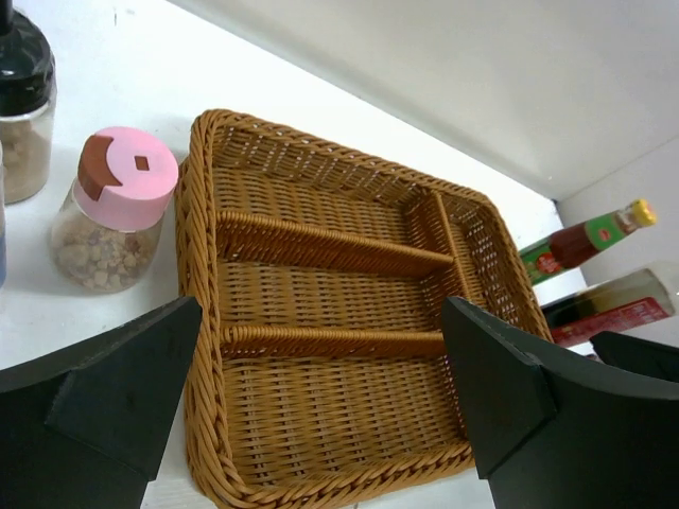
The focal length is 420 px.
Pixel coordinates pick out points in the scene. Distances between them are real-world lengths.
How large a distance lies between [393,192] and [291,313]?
7.75 inches

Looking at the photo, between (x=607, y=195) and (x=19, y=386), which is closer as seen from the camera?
(x=19, y=386)

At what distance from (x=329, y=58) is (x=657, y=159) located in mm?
643

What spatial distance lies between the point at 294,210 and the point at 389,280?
125 mm

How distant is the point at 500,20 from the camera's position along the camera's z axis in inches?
20.48

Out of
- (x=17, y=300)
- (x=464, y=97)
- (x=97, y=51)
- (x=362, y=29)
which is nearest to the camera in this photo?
(x=17, y=300)

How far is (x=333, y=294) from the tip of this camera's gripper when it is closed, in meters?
0.234

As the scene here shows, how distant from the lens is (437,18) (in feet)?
1.684

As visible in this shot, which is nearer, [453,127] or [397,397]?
[397,397]

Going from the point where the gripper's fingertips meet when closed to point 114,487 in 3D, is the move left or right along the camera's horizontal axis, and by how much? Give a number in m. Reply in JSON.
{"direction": "left", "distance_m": 0.046}

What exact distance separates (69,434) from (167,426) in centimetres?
4.7

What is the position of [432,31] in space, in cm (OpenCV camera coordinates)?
(13.0, -29.6, 52.9)

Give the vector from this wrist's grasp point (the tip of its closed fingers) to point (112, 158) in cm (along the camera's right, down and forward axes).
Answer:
(-10.7, -6.9, 5.9)

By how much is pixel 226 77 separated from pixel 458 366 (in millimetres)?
421

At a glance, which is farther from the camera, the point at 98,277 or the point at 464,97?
the point at 464,97

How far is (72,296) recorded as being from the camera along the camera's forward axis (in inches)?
10.58

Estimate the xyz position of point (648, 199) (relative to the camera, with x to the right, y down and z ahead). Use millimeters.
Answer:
(584, -112, 753)

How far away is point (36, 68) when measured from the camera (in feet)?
0.676

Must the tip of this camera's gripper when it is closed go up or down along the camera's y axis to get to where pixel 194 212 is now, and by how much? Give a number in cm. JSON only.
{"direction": "up", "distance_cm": 4.9}

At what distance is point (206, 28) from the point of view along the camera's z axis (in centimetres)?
46.5

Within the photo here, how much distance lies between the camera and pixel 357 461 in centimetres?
32.2

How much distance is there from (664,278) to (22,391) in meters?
0.594

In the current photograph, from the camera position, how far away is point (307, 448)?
303mm

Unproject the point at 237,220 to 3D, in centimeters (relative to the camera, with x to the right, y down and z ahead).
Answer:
(-6.7, -2.9, 29.3)

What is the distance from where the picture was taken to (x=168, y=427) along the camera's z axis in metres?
0.125

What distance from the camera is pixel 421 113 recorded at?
65.0cm

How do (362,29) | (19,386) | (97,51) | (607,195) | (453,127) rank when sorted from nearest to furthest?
1. (19,386)
2. (97,51)
3. (362,29)
4. (453,127)
5. (607,195)
